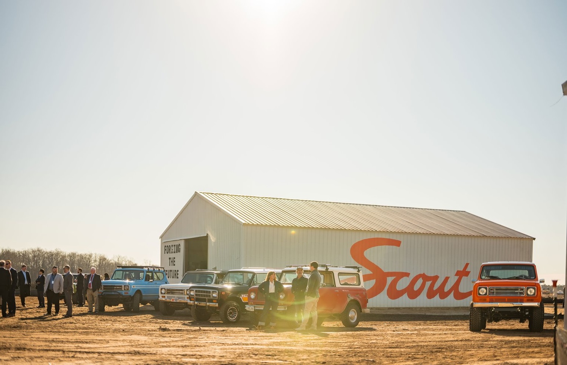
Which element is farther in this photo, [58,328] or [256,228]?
[256,228]

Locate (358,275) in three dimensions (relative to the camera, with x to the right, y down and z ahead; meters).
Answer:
(2.29, 2.85, 17.98)

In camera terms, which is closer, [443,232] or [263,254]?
[263,254]

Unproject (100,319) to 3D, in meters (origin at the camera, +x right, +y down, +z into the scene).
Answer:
(-5.60, 4.20, 18.03)

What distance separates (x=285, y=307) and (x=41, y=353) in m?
7.43

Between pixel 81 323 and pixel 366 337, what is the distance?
791 centimetres

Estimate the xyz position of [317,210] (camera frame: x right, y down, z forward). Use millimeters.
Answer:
(1962, 1593, 33750)

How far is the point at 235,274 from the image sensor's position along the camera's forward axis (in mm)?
19656

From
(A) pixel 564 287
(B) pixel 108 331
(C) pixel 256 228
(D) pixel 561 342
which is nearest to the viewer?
(D) pixel 561 342

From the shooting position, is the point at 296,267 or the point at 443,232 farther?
the point at 443,232

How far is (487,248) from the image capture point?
112 ft

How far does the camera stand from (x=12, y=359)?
9.36m

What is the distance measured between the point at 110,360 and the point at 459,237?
27075mm

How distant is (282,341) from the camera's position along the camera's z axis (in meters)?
12.6

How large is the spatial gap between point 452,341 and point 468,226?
24119mm

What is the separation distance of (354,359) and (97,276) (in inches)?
528

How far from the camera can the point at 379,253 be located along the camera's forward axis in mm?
30516

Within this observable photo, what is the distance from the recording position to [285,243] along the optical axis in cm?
2795

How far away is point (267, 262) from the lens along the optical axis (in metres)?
27.2

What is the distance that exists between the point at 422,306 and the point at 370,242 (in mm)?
4712

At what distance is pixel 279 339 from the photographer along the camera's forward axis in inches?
515

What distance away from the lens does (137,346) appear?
11.4 metres

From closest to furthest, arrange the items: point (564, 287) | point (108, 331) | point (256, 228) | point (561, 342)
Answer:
point (561, 342)
point (564, 287)
point (108, 331)
point (256, 228)
